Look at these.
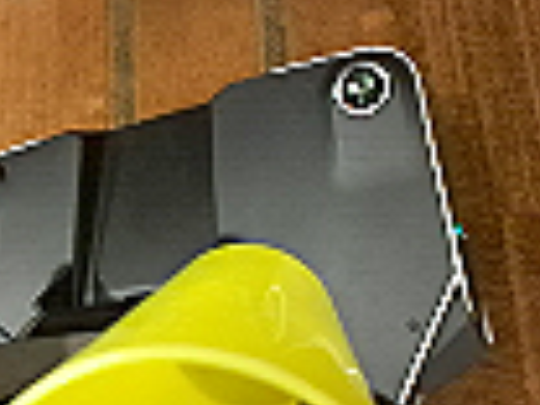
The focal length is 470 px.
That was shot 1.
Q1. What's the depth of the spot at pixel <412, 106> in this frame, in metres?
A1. 0.456

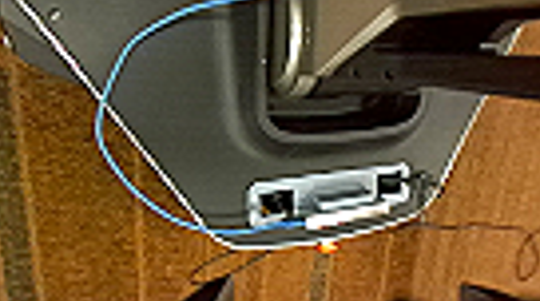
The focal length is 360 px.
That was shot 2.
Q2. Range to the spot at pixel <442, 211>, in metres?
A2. 1.034

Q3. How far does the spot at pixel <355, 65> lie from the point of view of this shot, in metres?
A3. 0.264

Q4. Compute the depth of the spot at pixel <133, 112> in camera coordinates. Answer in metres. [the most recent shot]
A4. 0.345

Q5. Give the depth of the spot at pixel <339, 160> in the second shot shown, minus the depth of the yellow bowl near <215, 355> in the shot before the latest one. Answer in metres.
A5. 0.352

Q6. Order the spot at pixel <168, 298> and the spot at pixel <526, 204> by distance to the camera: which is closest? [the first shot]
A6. spot at pixel <168, 298>

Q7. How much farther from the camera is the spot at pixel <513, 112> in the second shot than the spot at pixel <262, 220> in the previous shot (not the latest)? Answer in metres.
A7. 0.520

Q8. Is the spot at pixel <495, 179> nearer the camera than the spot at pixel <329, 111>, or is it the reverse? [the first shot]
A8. spot at pixel <329, 111>

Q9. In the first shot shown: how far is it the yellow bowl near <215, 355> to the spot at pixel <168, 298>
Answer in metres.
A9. 0.057

